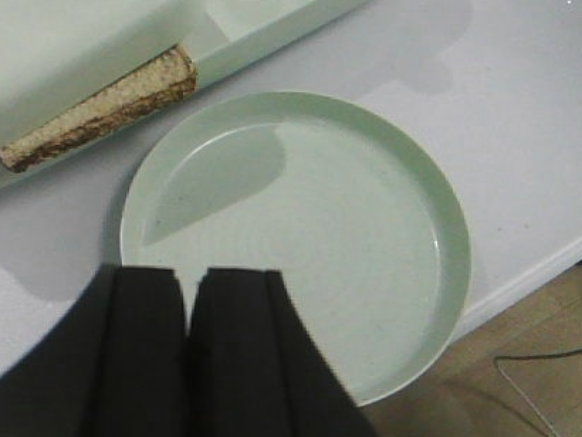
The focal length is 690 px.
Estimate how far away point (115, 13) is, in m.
0.330
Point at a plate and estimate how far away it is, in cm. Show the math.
Pixel: (300, 186)
Opposite edges: (162, 139), (461, 314)
Size in the image = sqrt((461 - 162)**2 + (314 - 139)**2) = 346 px
True size ~ 18.2 cm
Distance from the camera = focal length * true size / size in the image = 690 * 18.2 / 346 = 36.3 cm
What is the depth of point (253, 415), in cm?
7.6
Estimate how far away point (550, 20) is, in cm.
46.7
